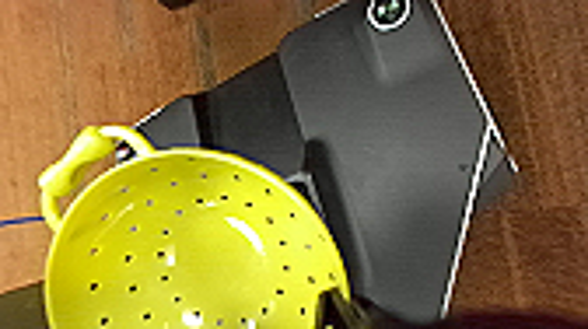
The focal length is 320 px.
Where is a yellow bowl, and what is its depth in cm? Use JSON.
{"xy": [183, 257], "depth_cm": 15.8}
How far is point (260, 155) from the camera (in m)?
0.531
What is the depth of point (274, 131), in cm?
52.5
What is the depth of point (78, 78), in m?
1.113
